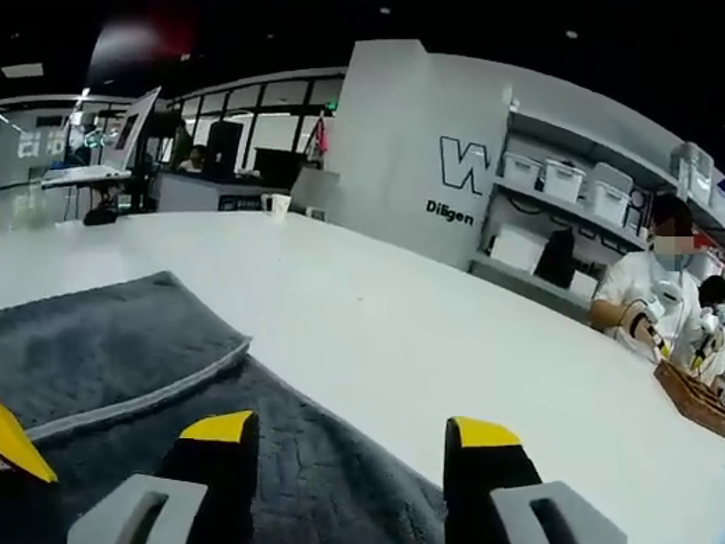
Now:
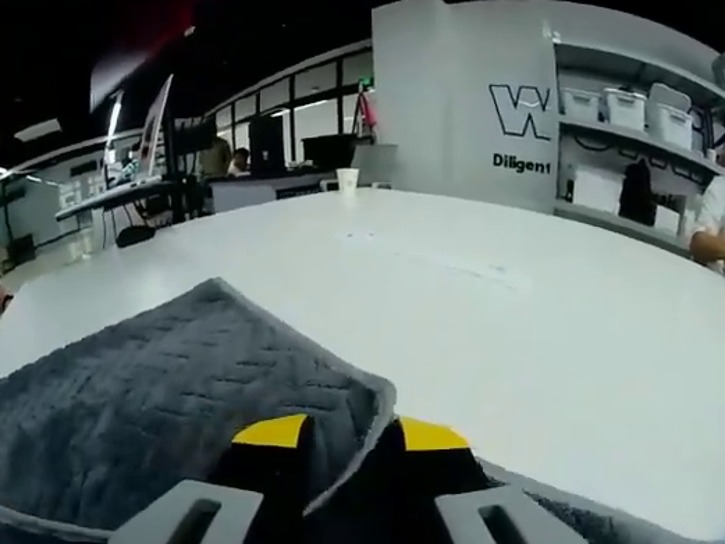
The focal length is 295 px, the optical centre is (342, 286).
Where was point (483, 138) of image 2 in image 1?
[422, 184]
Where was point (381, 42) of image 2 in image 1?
[355, 74]
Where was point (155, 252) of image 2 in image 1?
[116, 236]
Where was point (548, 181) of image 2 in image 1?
[473, 234]
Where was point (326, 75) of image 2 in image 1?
[296, 90]
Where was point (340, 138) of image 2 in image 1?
[291, 155]
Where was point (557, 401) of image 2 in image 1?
[347, 371]
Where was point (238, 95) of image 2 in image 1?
[210, 89]
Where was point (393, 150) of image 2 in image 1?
[335, 179]
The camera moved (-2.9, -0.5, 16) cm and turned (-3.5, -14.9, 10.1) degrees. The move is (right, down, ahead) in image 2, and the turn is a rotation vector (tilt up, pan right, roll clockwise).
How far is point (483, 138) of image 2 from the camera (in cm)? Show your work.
In image 1: (422, 184)
Lens distortion: too large to triangulate
Estimated depth ≈ 210.9 cm
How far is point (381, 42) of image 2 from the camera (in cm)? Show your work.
In image 1: (355, 74)
Lens distortion: too large to triangulate
Estimated depth ≈ 212.5 cm
